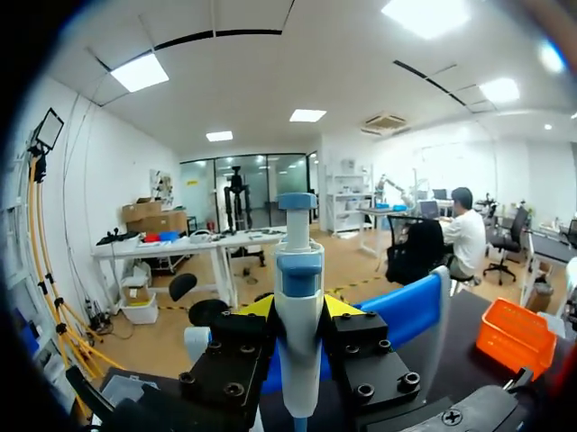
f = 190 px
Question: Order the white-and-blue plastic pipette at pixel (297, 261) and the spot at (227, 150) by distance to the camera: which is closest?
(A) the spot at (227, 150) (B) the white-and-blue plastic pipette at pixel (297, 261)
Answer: B

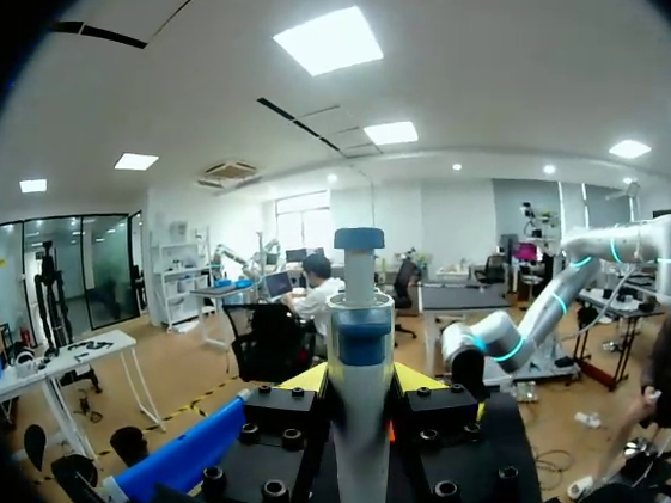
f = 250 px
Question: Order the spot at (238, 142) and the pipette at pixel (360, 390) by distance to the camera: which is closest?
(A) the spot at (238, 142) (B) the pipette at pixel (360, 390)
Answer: B

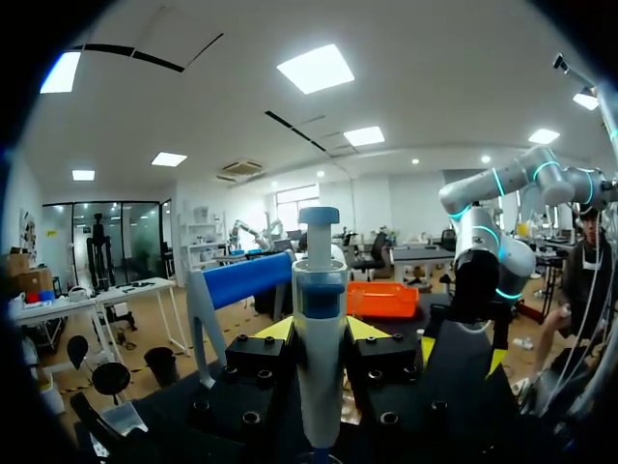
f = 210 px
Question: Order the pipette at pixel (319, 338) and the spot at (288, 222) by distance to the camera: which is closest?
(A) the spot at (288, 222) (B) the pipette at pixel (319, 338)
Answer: B

